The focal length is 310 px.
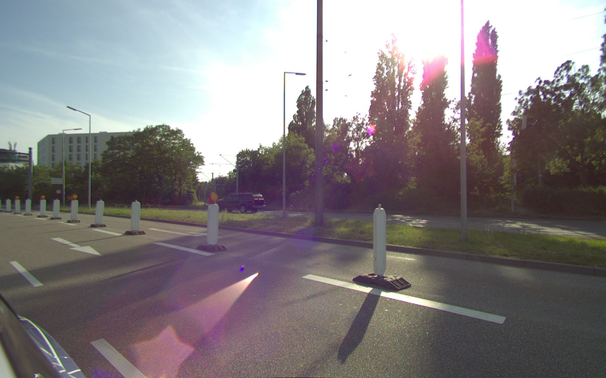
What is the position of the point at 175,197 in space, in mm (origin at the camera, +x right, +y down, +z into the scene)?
(-19227, 1402, 49426)

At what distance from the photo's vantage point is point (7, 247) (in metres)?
9.29

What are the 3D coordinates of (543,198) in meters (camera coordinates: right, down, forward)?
(17.52, 0.75, 22.47)

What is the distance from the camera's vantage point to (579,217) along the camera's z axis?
20266 millimetres

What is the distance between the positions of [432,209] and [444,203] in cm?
99

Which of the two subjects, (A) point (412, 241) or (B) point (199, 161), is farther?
(B) point (199, 161)

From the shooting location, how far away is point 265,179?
5183 centimetres

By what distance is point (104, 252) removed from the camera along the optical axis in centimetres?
802

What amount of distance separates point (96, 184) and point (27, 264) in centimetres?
6134

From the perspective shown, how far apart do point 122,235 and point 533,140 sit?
25.5m

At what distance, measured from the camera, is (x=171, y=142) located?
51.3 m

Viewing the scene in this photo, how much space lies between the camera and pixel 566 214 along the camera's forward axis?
21574 millimetres

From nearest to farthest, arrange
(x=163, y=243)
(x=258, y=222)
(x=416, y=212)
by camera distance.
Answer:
(x=163, y=243)
(x=258, y=222)
(x=416, y=212)

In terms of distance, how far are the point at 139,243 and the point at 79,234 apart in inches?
181

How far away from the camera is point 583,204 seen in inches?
829

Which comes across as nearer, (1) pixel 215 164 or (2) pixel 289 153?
(1) pixel 215 164

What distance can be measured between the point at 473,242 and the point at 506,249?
2.97ft

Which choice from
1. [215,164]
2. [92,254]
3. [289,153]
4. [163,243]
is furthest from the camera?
[289,153]

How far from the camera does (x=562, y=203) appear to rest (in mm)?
21756

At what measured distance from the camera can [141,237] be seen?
10.9 m

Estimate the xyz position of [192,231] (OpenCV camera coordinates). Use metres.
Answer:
(-4.24, 1.68, 12.63)

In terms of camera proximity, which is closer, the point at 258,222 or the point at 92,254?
the point at 92,254

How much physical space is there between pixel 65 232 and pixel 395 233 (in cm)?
1300
